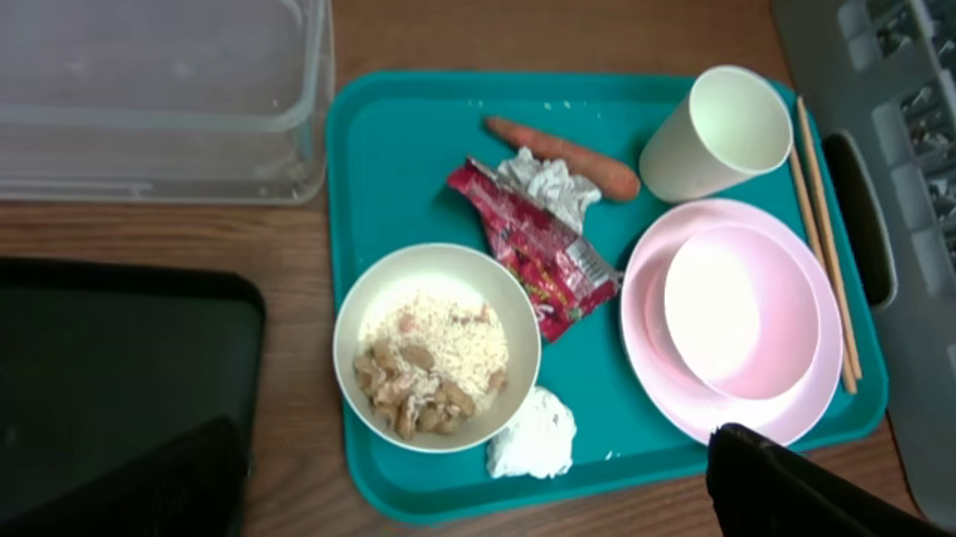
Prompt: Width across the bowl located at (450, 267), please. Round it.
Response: roughly 12 cm

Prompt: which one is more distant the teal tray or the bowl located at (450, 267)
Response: the teal tray

